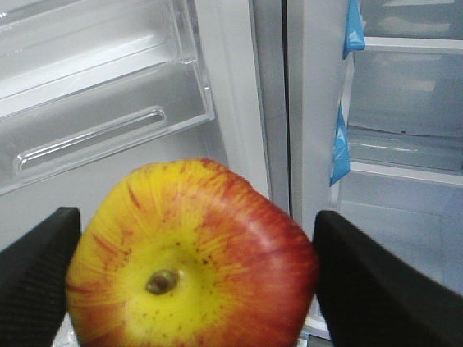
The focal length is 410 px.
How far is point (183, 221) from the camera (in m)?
0.096
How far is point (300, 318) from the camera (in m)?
0.093
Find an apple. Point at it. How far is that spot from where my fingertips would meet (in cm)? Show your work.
Where the fingertips would meet: at (201, 239), depth ≈ 12.0 cm
Apple: at (192, 257), depth ≈ 9.5 cm
Forward = object depth - fingertip depth = 9.5 - 12.0 = -2.5 cm
Right of the fingertips ≈ -0.2 cm
Down from the fingertips ≈ -0.2 cm
Total distance = √(forward² + right² + down²) = √((-2.5)² + (-0.2)² + (-0.2)²) = 2.5 cm
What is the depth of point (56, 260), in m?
0.096
